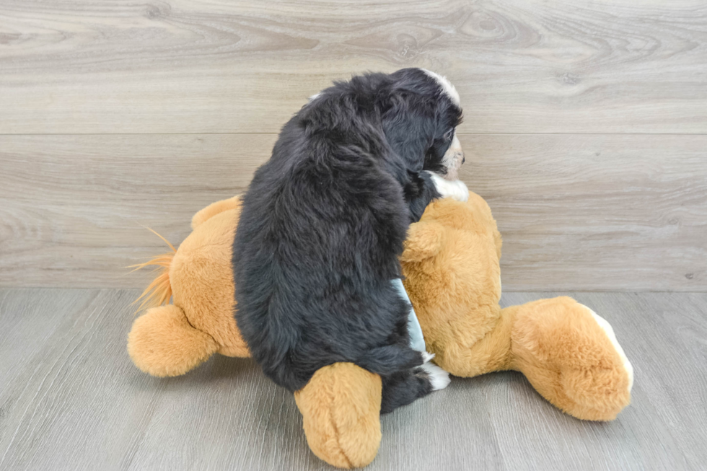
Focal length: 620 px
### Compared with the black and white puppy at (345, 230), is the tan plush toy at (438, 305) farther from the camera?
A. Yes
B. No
A

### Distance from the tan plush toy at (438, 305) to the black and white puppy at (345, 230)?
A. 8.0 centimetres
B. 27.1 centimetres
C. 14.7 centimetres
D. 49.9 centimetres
C

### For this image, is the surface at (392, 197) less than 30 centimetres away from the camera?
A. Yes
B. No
B

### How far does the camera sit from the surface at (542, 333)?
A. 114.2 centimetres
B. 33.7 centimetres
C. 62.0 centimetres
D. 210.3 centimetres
C

